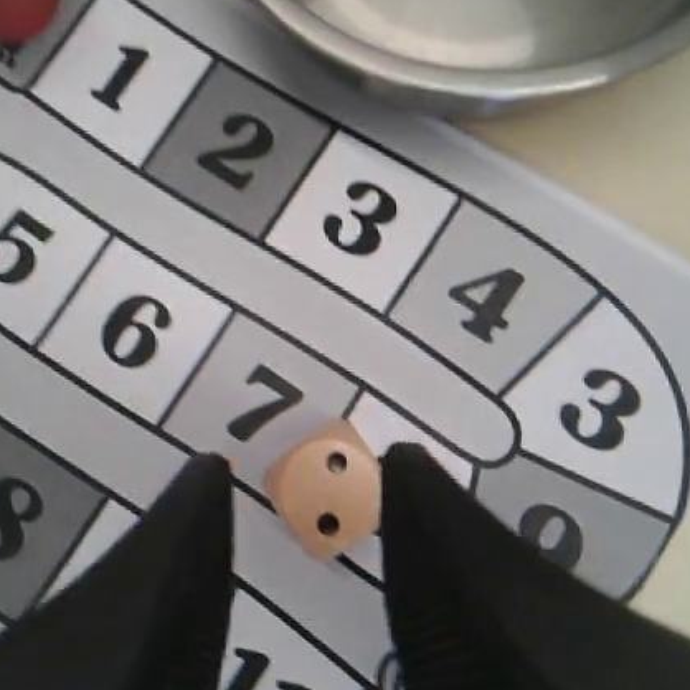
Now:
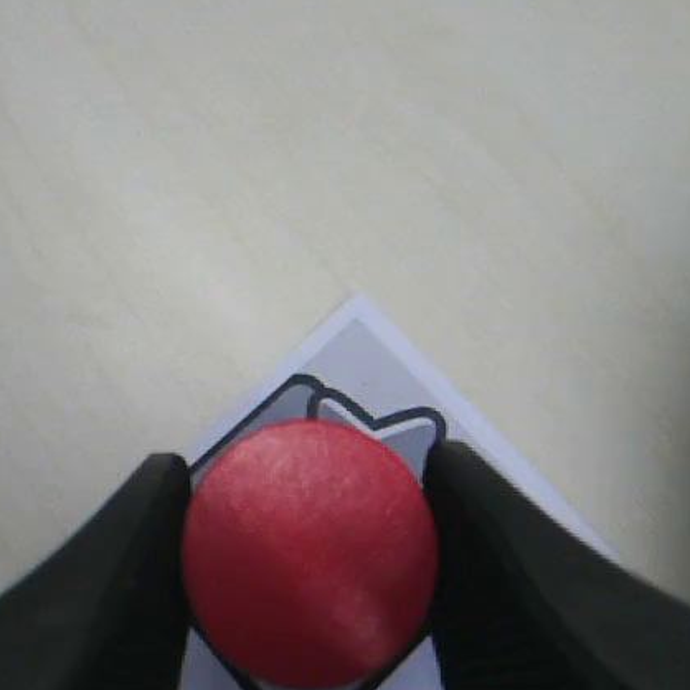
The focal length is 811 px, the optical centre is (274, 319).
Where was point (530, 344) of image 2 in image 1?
out of view
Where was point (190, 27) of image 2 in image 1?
out of view
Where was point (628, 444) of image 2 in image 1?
out of view
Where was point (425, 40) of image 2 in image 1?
out of view
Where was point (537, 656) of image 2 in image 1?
on the gripper
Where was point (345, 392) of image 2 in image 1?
out of view
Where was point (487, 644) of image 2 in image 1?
on the gripper
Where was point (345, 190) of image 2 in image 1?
out of view
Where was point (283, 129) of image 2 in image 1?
out of view
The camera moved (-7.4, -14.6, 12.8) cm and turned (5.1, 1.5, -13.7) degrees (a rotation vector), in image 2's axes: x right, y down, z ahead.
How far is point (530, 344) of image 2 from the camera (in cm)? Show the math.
In image 1: out of view, so can't triangulate
Estimated depth: about 16.8 cm
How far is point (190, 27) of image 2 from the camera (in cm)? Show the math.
In image 1: out of view, so can't triangulate
Estimated depth: about 18.6 cm
